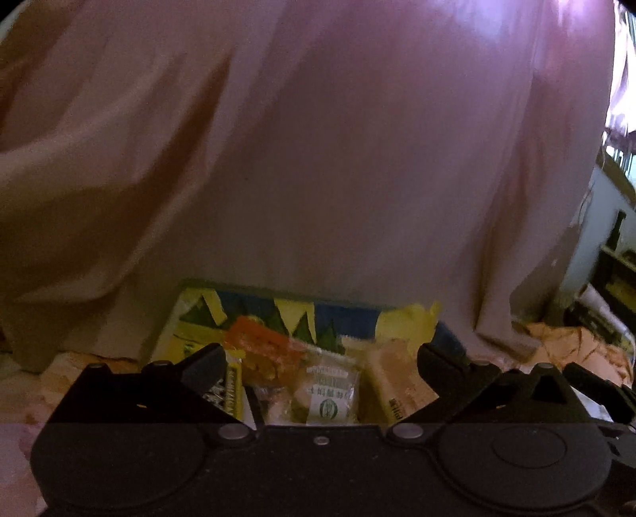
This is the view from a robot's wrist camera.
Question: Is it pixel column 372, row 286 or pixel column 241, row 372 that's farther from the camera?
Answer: Pixel column 372, row 286.

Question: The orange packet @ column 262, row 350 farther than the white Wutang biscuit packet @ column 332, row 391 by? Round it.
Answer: Approximately 3 in.

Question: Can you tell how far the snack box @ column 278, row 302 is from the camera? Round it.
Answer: Approximately 15 in.

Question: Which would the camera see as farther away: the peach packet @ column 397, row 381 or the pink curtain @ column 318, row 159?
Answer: The pink curtain.

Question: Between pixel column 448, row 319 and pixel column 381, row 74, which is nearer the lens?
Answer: Pixel column 381, row 74.

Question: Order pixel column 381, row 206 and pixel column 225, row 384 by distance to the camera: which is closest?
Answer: Pixel column 225, row 384.

